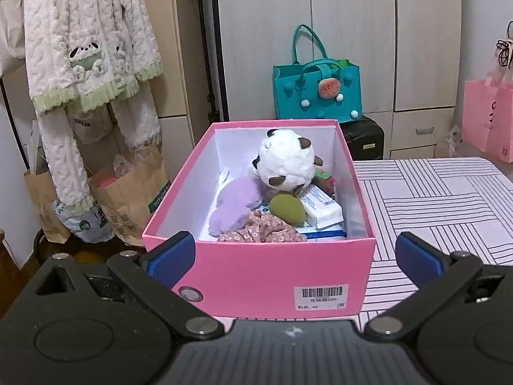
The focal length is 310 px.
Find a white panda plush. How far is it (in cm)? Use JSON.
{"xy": [285, 162], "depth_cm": 38.7}
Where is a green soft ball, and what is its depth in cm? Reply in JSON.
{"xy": [285, 206], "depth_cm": 40.5}
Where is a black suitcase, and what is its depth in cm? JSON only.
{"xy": [364, 137], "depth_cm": 108.5}
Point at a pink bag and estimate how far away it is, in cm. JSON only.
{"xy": [493, 121], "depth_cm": 99.8}
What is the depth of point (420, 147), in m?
1.429
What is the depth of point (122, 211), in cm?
100.2
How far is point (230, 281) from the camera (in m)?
0.267
